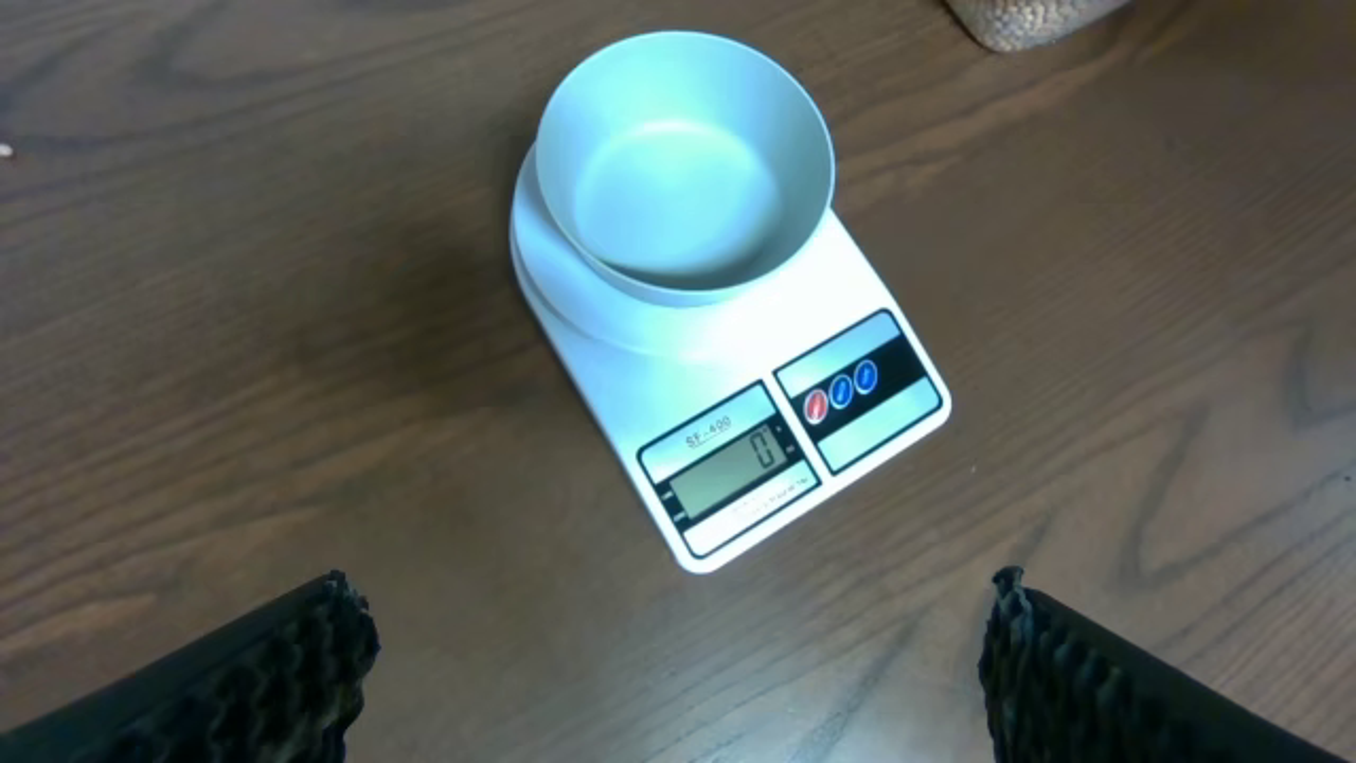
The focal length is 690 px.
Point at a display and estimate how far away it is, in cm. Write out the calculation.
Pixel: (751, 456)
Endpoints: (680, 500), (776, 442)
Apparent span = sqrt((776 - 680)**2 + (500 - 442)**2) = 112 px
Actual span ~ 5.1 cm
Depth = focal length * actual span / apparent span = 690 * 5.1 / 112 = 31.4 cm
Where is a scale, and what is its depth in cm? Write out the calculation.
Pixel: (759, 393)
Endpoints: (578, 386), (845, 231)
Apparent span = sqrt((845 - 578)**2 + (386 - 231)**2) = 309 px
Actual span ~ 15.1 cm
Depth = focal length * actual span / apparent span = 690 * 15.1 / 309 = 33.7 cm
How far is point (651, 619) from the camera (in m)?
0.304
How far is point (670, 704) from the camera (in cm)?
29.6
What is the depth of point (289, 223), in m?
0.338
